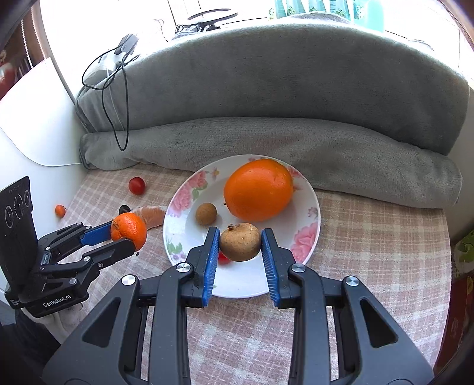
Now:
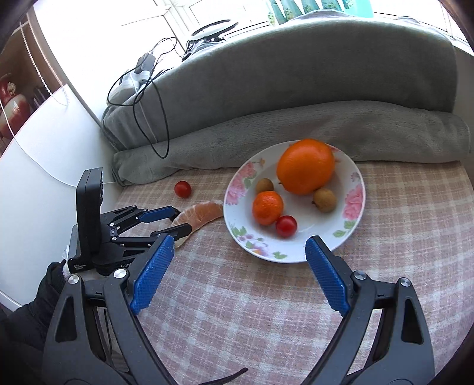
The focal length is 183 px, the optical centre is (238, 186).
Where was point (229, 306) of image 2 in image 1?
hidden
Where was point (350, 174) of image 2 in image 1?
[307, 207]
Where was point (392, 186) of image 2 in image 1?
[356, 226]
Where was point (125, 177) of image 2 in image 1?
[90, 161]
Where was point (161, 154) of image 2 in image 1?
[121, 145]
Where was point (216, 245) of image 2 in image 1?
[156, 253]
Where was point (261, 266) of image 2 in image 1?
hidden
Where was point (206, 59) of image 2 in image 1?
[175, 51]
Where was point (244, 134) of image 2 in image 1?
[203, 139]
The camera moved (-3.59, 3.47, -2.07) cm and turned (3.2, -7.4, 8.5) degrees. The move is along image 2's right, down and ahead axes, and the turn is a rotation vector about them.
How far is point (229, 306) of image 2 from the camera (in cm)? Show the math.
Same point in image 1: hidden, so can't triangulate
Depth by eye ≈ 18.0 cm
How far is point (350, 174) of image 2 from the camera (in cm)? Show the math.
Same point in image 1: (307, 207)
Lens distortion: too large to triangulate
Depth by eye ≈ 19.3 cm
